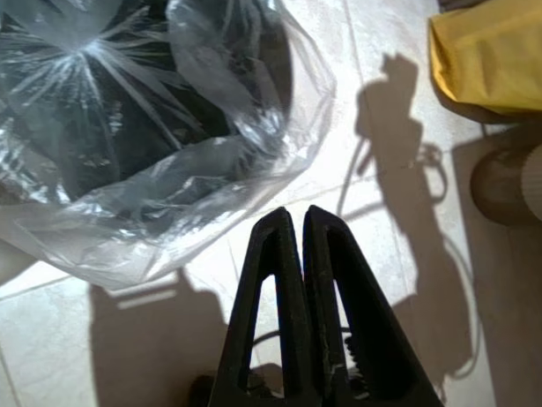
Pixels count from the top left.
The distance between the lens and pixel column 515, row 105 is 962 mm.
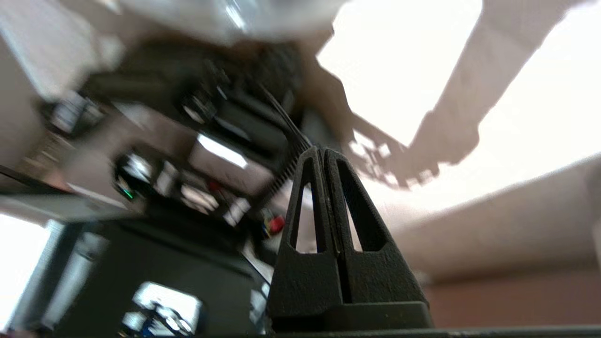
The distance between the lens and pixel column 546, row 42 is 395 mm.
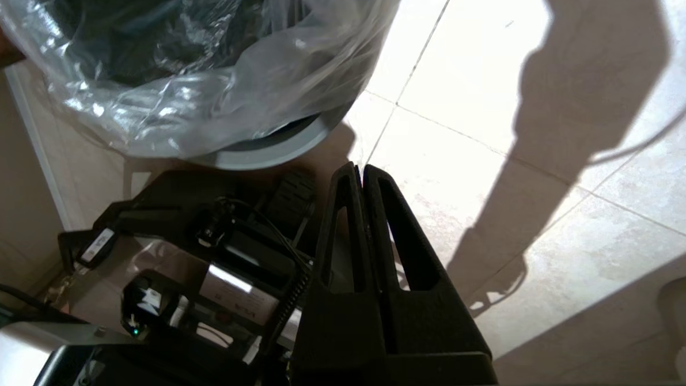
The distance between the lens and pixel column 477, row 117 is 500 mm.
